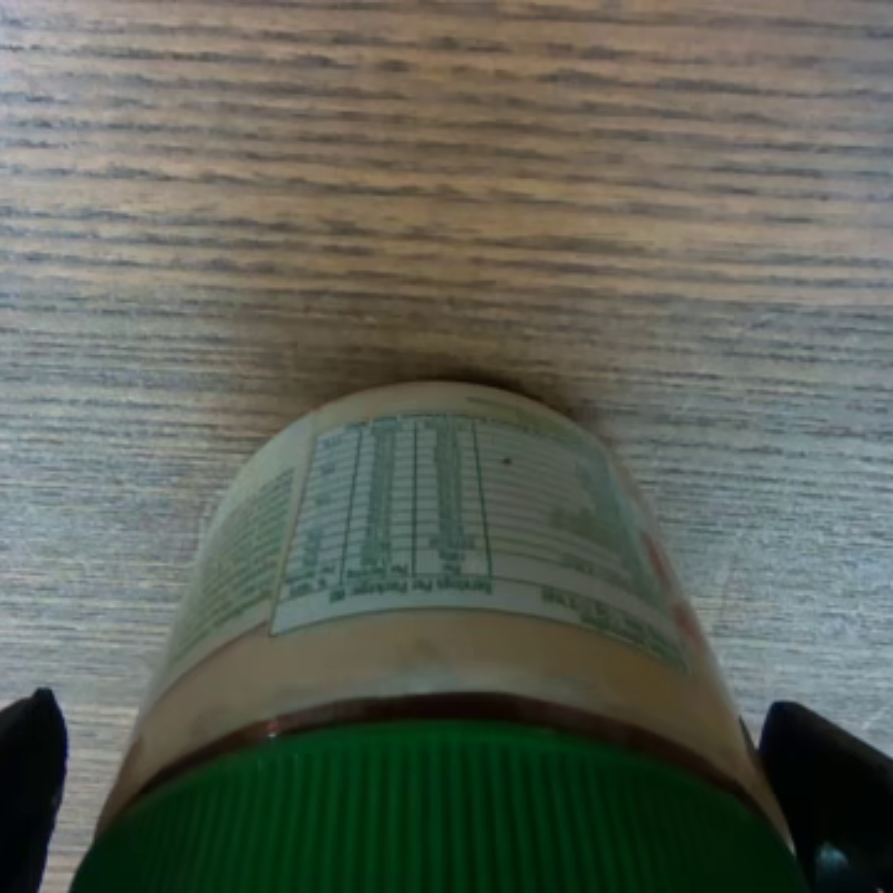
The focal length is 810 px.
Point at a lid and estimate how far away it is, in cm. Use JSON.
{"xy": [420, 804], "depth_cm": 5.7}
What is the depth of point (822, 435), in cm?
11.6
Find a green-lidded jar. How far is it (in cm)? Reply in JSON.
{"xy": [435, 720], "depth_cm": 6.2}
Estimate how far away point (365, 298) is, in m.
0.107
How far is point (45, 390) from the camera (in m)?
0.115
